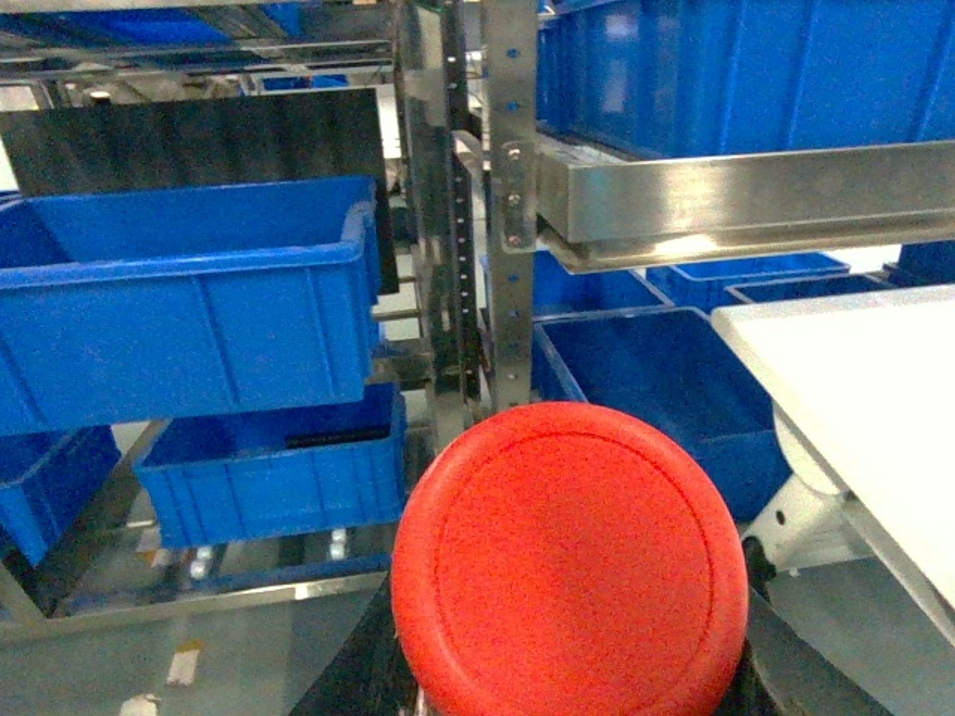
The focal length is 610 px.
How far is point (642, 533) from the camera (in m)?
0.069
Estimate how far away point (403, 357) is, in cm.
73.7
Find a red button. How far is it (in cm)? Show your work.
Pixel: (570, 560)
Edge pixels: (393, 558), (743, 558)
Size in the image = 743 - 393 = 350 px
Actual size ≈ 4.0 cm
Depth = focal length * actual size / size in the image = 610 * 4.0 / 350 = 7.0 cm
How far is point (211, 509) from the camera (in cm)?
96.7
